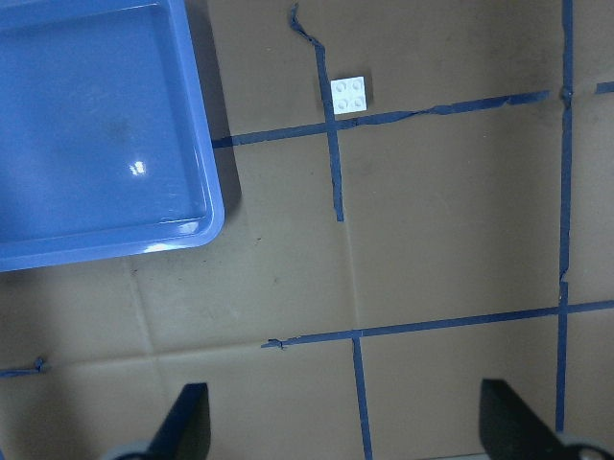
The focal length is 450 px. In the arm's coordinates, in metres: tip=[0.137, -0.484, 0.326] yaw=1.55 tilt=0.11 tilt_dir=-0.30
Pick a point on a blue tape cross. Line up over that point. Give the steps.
Blue tape cross: pixel (320, 52)
Going straight down, the gripper lands at: (329, 217)
Offset right in the picture ≈ -0.006 m
Offset up in the picture ≈ 0.170 m
Picture right, in the arm's axes = (cos(yaw), sin(yaw)) = (cos(1.55), sin(1.55)) = (0.021, 1.000)
Picture up, in the arm's axes = (-sin(yaw), cos(yaw)) = (-1.000, 0.021)
Move = offset right × picture right + offset up × picture up = -0.006 × (0.021, 1.000) + 0.170 × (-1.000, 0.021) = (-0.170, -0.002) m
New position = tip + move = (0.137, -0.484) + (-0.170, -0.002) = (-0.033, -0.486) m
Distance to move = √((-0.170)² + (-0.002)²) = 0.170 m
Already lined up (within 0.02 m)? 0.170 ≥ 0.02, so no
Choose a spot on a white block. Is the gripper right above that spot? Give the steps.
White block: pixel (348, 90)
Going straight down, the gripper lands at: (329, 217)
Offset right in the picture ≈ 0.020 m
Offset up in the picture ≈ 0.130 m
Picture right, in the arm's axes = (cos(yaw), sin(yaw)) = (cos(1.55), sin(1.55)) = (0.021, 1.000)
Picture up, in the arm's axes = (-sin(yaw), cos(yaw)) = (-1.000, 0.021)
Move = offset right × picture right + offset up × picture up = 0.020 × (0.021, 1.000) + 0.130 × (-1.000, 0.021) = (-0.130, 0.023) m
New position = tip + move = (0.137, -0.484) + (-0.130, 0.023) = (0.007, -0.461) m
Distance to move = √((-0.130)² + 0.023²) = 0.132 m
Lined up (within 0.02 m)? 0.132 ≥ 0.02, so no
